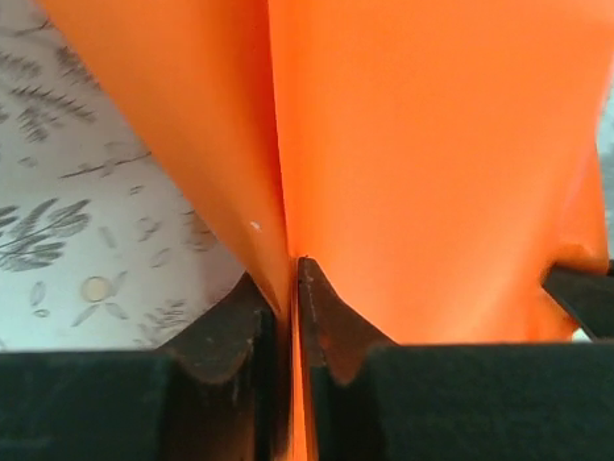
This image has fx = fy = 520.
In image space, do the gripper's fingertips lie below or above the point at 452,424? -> above
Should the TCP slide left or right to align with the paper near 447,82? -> right
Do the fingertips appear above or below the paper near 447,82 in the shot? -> below
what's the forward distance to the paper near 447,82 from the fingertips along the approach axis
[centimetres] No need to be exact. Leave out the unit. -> 8
